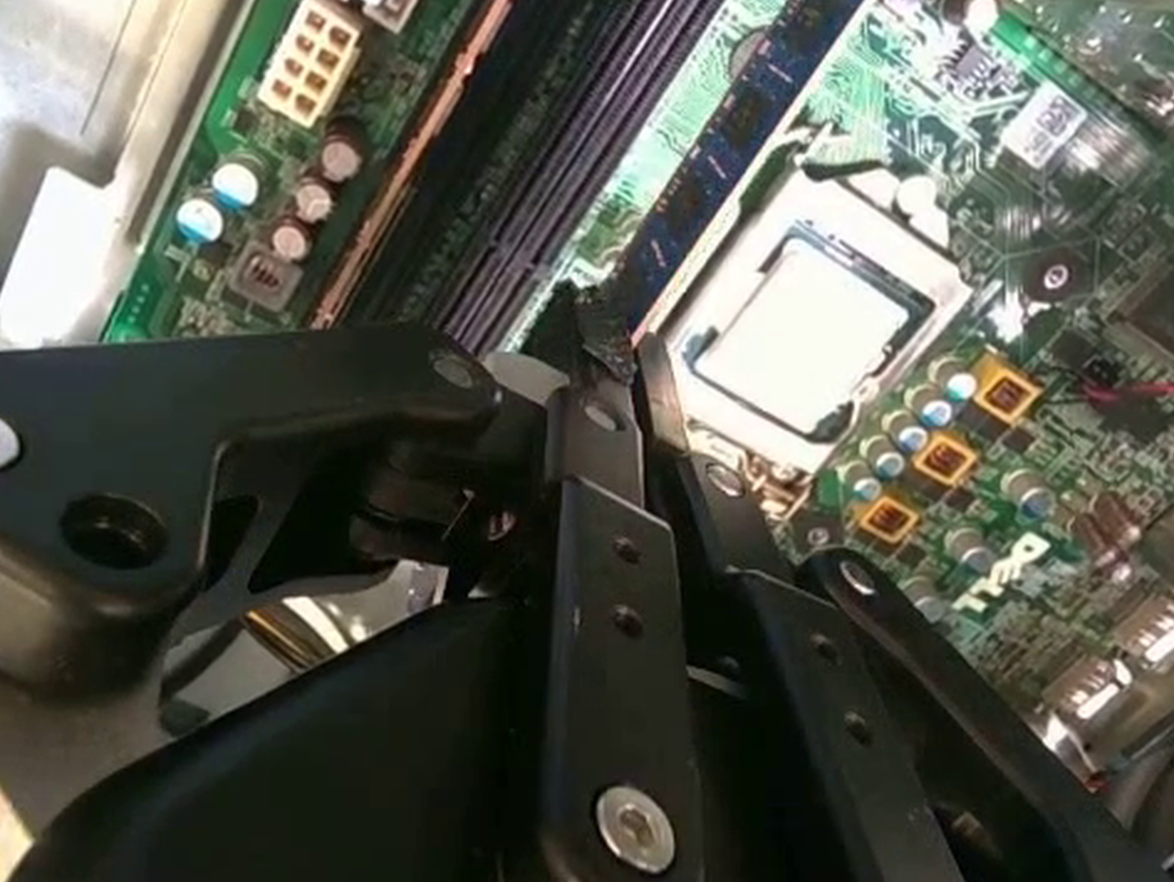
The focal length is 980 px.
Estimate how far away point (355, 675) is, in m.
0.074
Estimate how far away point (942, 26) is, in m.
0.172
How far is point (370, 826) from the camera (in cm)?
6.2
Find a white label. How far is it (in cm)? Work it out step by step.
Position in the image: (1031, 546)
Edges: (968, 608), (1042, 538)
Span in the image = √((1042 − 968)² + (608 − 538)²) = 102 px
Actual span ≈ 2.4 cm
Depth = focal length × actual span ÷ span in the image = 980 × 2.4 ÷ 102 = 23.1 cm
